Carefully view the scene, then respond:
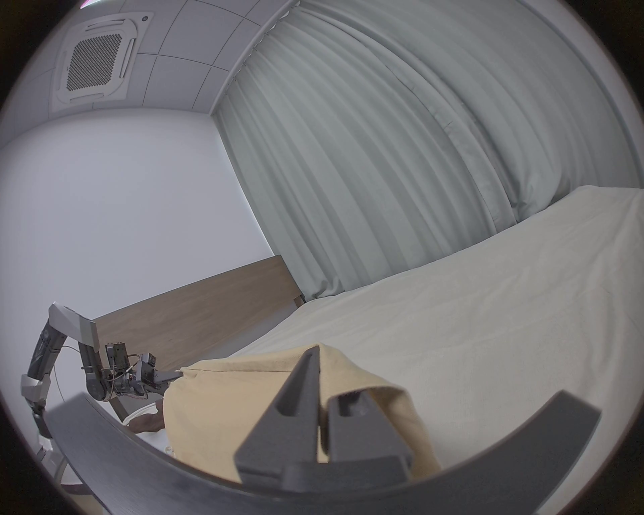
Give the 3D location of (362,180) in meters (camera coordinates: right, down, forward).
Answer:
(0.237, -0.440, 0.927)

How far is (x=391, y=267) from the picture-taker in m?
1.012

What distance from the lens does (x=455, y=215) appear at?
737 millimetres

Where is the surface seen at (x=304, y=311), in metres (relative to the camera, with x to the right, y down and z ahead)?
(-0.112, 0.361, 1.141)

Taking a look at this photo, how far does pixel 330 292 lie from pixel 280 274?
437mm

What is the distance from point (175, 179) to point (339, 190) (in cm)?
132.8

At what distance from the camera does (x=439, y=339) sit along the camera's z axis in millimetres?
294

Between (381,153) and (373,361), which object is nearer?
(373,361)

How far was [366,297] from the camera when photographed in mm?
843

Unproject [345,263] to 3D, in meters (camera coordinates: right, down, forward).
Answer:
(0.167, 0.034, 1.189)

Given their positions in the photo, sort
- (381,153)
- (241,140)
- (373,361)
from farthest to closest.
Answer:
(241,140) > (381,153) > (373,361)

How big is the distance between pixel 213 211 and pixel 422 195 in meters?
1.480

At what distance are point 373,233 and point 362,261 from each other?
0.187m

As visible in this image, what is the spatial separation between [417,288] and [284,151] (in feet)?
4.185

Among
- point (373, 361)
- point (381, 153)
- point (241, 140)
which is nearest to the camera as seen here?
point (373, 361)

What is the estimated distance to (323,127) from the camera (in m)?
0.953

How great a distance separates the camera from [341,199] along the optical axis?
3.435ft

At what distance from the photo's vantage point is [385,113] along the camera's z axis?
75.0 cm

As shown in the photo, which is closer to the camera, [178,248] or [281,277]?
[178,248]

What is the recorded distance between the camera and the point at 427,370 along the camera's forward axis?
0.782 ft

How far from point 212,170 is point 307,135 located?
0.972 meters

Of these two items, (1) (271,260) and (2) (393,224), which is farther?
(1) (271,260)

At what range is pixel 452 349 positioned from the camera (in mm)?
245
